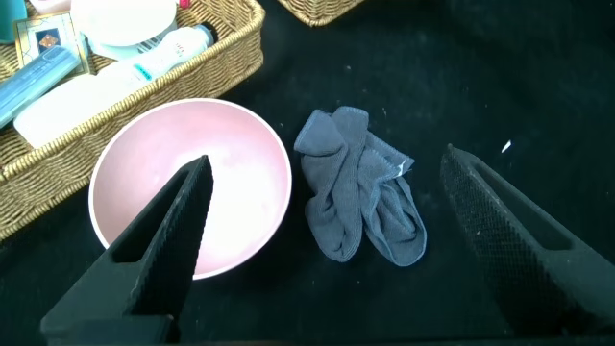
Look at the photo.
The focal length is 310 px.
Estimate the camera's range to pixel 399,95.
14.6 inches

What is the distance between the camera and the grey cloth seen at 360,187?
10.3 inches

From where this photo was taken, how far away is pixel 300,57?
14.9 inches

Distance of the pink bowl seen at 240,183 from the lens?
11.8 inches

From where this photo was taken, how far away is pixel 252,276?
10.8 inches

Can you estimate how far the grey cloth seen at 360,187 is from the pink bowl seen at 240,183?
4.5 inches

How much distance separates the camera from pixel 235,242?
10.8 inches

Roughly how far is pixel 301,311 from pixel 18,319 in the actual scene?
8.9 inches

